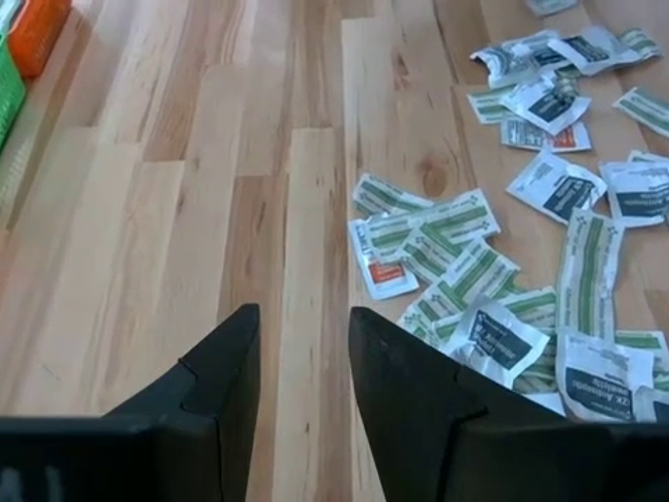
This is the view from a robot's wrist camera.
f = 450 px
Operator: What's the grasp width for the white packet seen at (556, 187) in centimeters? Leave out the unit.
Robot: 4.9
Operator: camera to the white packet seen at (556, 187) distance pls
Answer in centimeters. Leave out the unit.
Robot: 31.6
